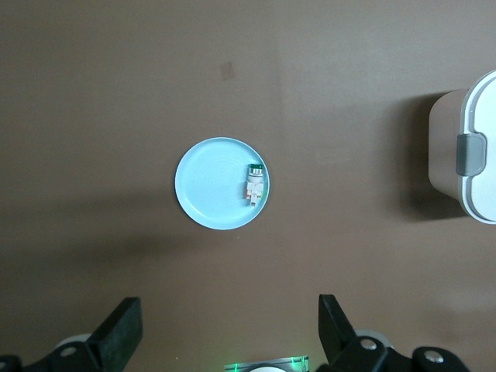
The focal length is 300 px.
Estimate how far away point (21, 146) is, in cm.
57.5
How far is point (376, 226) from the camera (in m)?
0.625
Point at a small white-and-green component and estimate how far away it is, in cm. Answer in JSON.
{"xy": [255, 187], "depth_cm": 57.0}
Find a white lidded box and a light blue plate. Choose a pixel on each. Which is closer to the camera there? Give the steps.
White lidded box: at (480, 125), depth ≈ 44.4 cm
Light blue plate: at (210, 187), depth ≈ 59.8 cm
Depths: 44.4 < 59.8
Closer: white lidded box
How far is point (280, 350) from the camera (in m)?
0.681
